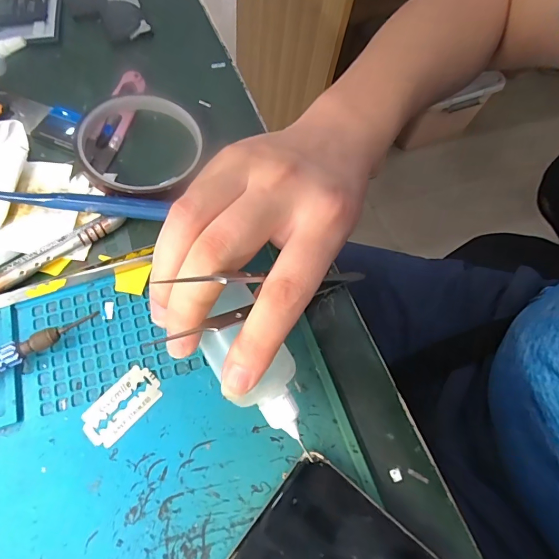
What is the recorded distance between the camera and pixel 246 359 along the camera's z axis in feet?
0.50

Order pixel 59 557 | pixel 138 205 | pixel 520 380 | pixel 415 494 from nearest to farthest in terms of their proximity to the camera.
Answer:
pixel 59 557
pixel 415 494
pixel 138 205
pixel 520 380

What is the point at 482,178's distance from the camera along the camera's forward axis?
1295 millimetres

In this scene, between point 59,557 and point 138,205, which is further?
point 138,205

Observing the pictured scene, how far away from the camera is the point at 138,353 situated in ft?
0.67

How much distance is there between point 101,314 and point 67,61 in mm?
228

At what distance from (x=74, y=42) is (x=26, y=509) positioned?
1.124 feet

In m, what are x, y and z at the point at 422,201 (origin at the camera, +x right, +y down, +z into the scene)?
(0.451, -0.255, 1.318)

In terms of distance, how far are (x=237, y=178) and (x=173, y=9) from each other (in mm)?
255

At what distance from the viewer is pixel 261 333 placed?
152mm

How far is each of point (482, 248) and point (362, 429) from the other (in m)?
0.58

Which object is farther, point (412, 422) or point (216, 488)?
point (412, 422)

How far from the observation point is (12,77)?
270mm

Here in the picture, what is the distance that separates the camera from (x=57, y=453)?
17.9cm

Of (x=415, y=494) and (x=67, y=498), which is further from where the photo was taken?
(x=415, y=494)

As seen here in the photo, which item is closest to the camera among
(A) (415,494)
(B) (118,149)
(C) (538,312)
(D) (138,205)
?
(A) (415,494)

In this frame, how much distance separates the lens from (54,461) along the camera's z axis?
0.18 m

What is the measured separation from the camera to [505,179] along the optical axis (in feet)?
4.21

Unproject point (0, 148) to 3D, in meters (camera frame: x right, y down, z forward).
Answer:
(-0.198, -0.093, 0.246)

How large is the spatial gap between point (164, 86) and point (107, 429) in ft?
0.83

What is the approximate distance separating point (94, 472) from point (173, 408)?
0.157ft

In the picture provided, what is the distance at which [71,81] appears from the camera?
0.28m

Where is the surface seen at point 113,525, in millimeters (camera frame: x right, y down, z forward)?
(-79, 115, 171)
